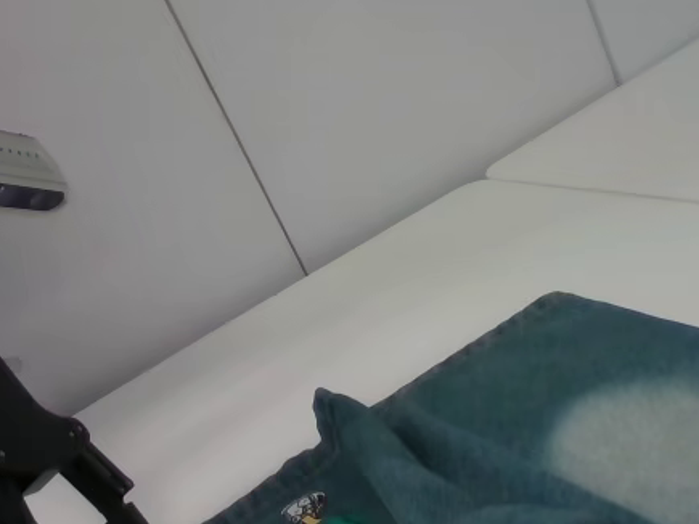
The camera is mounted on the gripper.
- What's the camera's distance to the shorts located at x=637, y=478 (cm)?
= 44.7
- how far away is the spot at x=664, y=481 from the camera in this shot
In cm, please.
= 43.6
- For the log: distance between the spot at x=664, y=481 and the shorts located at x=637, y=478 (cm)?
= 1.4
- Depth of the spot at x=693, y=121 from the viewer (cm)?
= 83.0
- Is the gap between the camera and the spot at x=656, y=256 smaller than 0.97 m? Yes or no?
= yes
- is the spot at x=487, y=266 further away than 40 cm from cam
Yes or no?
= yes
